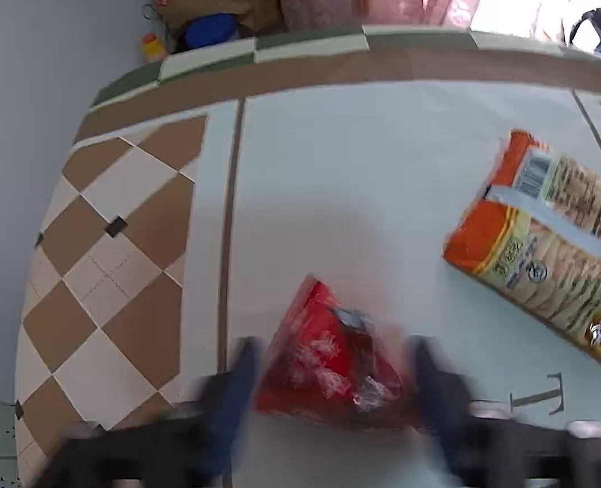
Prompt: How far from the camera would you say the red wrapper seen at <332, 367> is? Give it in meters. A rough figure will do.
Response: 0.11 m

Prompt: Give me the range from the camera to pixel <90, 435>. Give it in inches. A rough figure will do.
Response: 3 in

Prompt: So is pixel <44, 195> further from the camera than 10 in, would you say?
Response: yes

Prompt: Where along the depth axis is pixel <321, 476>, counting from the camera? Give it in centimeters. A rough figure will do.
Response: 12 cm

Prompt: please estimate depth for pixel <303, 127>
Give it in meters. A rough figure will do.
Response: 0.19 m

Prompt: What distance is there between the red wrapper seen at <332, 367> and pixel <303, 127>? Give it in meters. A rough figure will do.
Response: 0.13 m

